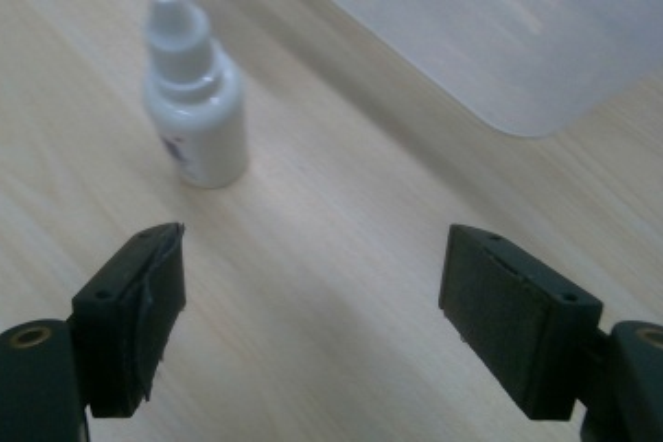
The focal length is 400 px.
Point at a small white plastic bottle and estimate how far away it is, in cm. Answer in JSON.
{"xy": [194, 87], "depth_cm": 11.1}
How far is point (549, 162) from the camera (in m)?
0.17
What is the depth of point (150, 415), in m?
0.14
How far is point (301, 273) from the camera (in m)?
0.15
